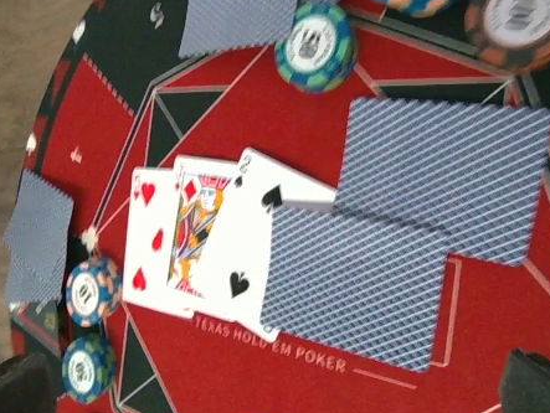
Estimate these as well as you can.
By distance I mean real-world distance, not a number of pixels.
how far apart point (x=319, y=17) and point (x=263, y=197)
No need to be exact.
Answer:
93 millimetres
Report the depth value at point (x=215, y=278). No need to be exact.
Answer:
268 millimetres
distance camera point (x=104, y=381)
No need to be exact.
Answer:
300 millimetres
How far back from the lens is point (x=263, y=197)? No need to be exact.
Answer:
255 millimetres
